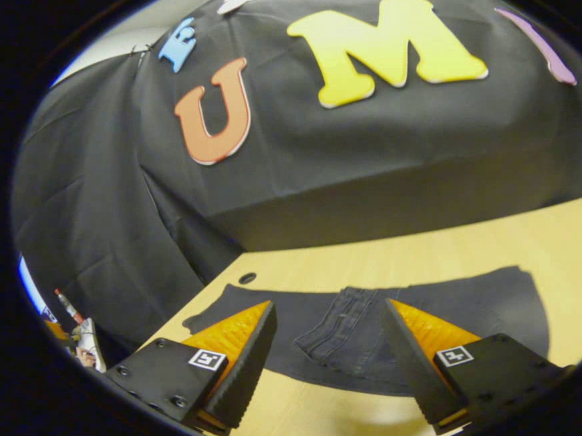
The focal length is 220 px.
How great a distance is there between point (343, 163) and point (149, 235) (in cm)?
63.3

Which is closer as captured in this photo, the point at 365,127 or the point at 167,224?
the point at 365,127

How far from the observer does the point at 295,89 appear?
0.371m

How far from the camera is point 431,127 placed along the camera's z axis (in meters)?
0.289

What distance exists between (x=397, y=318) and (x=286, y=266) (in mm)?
442

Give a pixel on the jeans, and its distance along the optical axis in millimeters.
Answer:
(365, 336), 238 millimeters

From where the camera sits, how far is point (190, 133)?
513mm

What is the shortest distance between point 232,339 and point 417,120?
1.397 ft

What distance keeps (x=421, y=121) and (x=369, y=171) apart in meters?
0.156

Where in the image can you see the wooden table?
(566, 266)

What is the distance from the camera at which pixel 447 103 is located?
9.91 inches

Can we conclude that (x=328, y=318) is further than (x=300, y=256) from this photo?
No

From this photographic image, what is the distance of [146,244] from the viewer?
1.958 ft

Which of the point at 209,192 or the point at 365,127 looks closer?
the point at 365,127

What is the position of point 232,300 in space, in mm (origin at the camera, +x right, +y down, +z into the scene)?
(-148, 223, 468)

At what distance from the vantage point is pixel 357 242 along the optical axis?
50.2 centimetres

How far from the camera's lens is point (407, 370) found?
6.7cm

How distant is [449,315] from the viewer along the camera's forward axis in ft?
0.649

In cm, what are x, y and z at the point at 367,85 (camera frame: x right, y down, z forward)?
(12.9, -28.3, 30.8)
